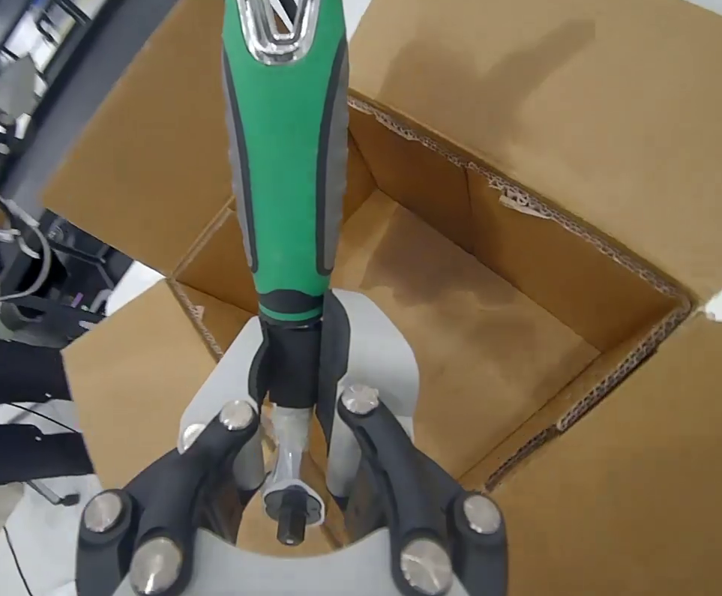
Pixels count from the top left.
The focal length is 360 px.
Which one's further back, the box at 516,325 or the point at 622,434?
box at 516,325
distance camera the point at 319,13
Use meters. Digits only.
0.077
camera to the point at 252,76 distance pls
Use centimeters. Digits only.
8.0
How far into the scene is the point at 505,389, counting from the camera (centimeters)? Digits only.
35.1
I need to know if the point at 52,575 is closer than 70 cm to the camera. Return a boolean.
False
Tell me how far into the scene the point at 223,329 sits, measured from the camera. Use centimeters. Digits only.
32.3
